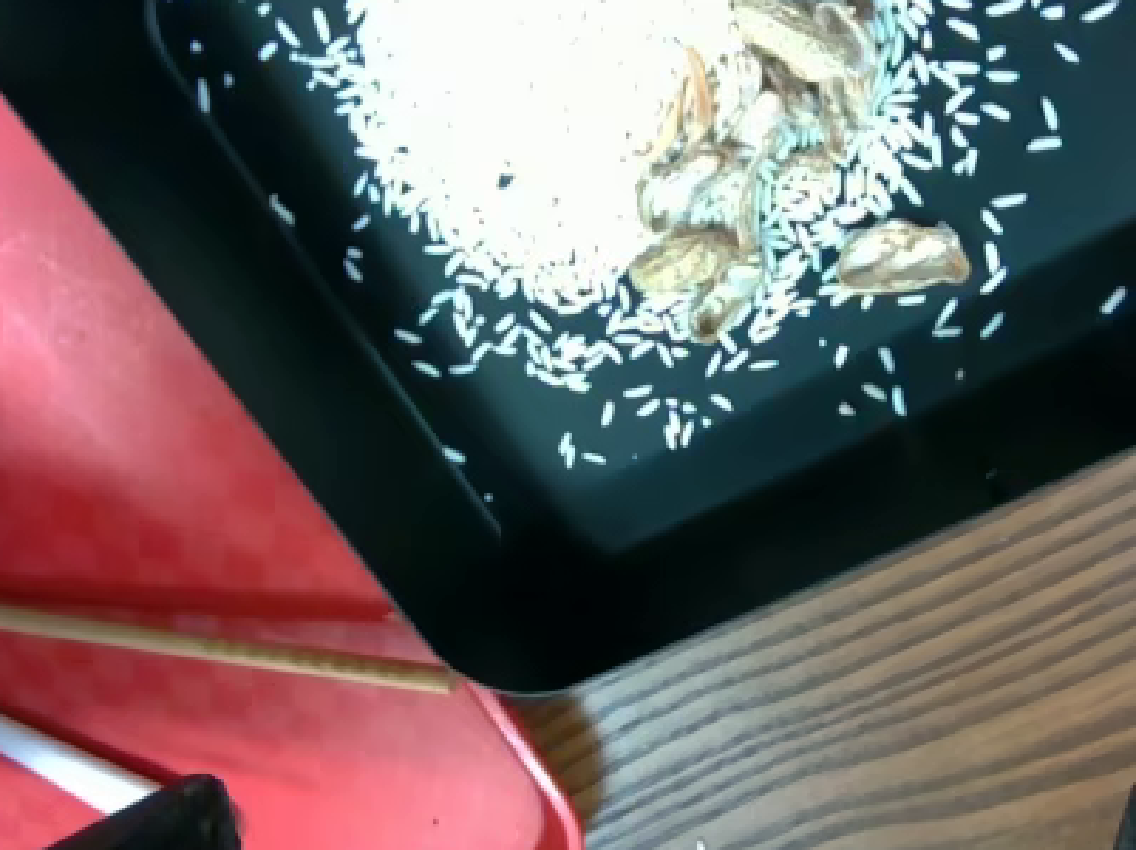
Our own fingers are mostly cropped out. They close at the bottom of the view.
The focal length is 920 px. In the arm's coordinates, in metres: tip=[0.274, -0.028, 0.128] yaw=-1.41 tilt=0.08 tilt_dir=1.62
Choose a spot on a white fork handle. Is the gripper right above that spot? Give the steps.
White fork handle: at (89, 774)
Going straight down, the gripper lands at: (725, 402)
Gap right in the image ≈ -0.201 m
Gap up in the image ≈ -0.132 m
Image right, in the arm's axes = (cos(yaw), sin(yaw)) = (cos(-1.41), sin(-1.41)) = (0.160, -0.987)
Image up, in the arm's axes = (-sin(yaw), cos(yaw)) = (0.987, 0.160)
Move = gap right · image right + gap up · image up = -0.201 · (0.160, -0.987) + (-0.132) · (0.987, 0.160) = (-0.162, 0.177) m
Target = tip + move = (0.274, -0.028) + (-0.162, 0.177) = (0.112, 0.149) m
Length of the move = √((-0.162)² + 0.177²) = 0.240 m
Lined up (within 0.02 m)? 0.240 ≥ 0.02, so no
